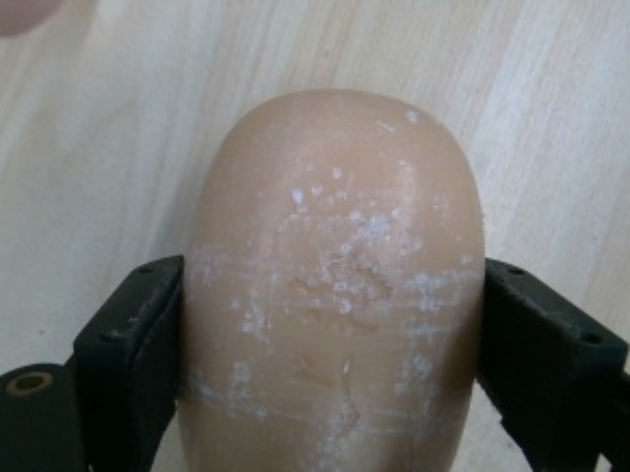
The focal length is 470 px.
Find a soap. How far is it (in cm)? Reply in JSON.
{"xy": [336, 252], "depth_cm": 7.3}
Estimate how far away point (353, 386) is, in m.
0.073
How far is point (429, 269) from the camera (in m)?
0.075
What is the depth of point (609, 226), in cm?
12.4
